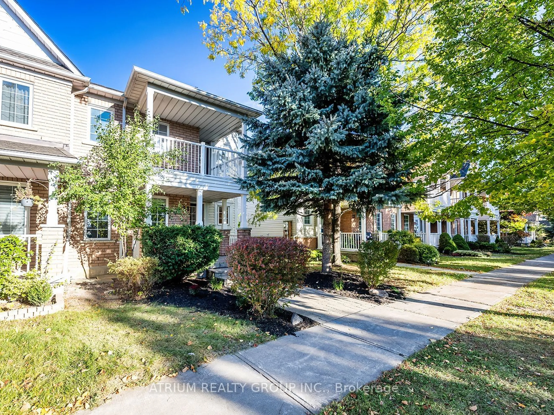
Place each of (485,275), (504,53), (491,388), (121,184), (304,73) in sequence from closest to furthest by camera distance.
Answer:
(491,388)
(504,53)
(121,184)
(304,73)
(485,275)

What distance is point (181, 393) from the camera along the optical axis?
2867mm

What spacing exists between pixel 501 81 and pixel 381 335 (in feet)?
17.2

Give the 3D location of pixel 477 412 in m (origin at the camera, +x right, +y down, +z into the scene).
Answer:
(1.97, 2.02, 2.68)

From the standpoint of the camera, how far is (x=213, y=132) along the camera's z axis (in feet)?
43.1

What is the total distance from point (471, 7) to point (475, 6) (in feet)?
0.35

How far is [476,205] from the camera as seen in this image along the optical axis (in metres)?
6.21

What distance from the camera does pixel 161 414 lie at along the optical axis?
2.53 m

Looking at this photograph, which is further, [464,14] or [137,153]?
[137,153]

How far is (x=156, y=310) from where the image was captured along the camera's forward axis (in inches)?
219

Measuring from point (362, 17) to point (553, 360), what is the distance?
12914mm

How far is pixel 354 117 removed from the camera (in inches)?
309

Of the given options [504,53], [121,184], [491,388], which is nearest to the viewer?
[491,388]

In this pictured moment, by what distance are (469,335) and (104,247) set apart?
34.9ft

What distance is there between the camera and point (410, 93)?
7.48 metres

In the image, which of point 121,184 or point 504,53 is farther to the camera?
point 121,184

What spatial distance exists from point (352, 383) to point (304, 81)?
8.30 m

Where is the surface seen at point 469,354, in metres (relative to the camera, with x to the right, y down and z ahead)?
(2.77, 2.12, 3.92)

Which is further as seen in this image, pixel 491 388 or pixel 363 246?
pixel 363 246

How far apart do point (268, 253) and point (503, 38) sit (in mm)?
5885

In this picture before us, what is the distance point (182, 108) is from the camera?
10.5 metres

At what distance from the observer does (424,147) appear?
6.67 metres

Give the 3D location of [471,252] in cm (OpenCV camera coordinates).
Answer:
(1316, 305, 1838)
